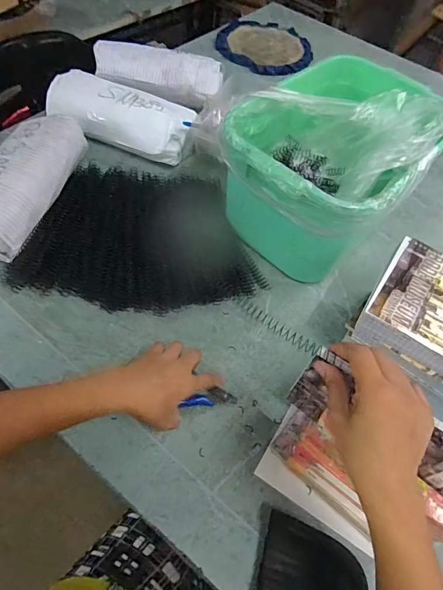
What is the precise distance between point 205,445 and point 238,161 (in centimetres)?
35.7

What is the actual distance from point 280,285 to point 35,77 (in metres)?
1.102

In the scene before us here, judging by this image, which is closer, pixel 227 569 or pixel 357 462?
pixel 357 462

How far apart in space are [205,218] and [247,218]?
0.069 m

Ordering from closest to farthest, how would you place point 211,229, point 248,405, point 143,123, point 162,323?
1. point 248,405
2. point 162,323
3. point 211,229
4. point 143,123

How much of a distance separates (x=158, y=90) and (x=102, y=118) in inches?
5.65

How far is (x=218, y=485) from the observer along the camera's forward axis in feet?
1.435

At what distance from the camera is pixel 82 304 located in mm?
545

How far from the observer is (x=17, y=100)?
1.181 metres

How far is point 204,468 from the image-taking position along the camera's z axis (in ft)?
1.462

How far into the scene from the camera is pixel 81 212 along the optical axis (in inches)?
23.45

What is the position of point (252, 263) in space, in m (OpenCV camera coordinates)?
(0.050, -0.051, 0.604)

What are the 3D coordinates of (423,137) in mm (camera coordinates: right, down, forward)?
(259, -202, 487)

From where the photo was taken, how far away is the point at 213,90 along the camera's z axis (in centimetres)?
78.3

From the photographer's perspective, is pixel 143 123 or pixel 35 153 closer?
pixel 35 153

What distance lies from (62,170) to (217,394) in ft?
1.410

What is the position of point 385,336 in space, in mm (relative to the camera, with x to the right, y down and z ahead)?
(195, 49, 451)

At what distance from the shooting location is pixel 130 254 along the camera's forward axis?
0.569 m

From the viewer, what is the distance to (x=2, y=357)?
0.496 meters

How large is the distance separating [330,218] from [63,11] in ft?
4.330

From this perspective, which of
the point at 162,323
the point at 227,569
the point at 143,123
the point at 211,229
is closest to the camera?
the point at 227,569

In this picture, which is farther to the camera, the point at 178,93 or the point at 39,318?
the point at 178,93

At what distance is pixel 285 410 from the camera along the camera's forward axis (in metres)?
0.490
